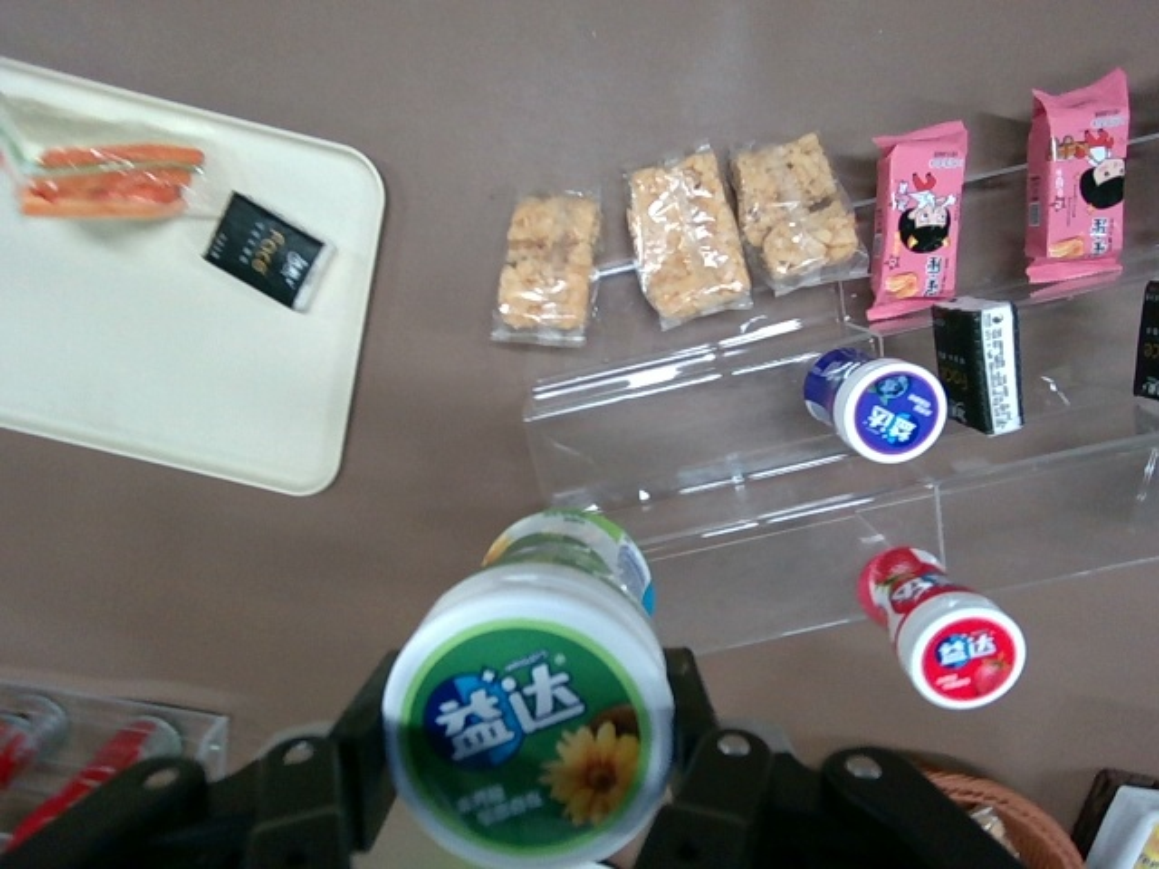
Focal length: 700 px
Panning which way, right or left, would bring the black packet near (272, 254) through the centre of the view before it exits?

Left

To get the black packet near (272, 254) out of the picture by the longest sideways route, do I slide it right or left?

Right

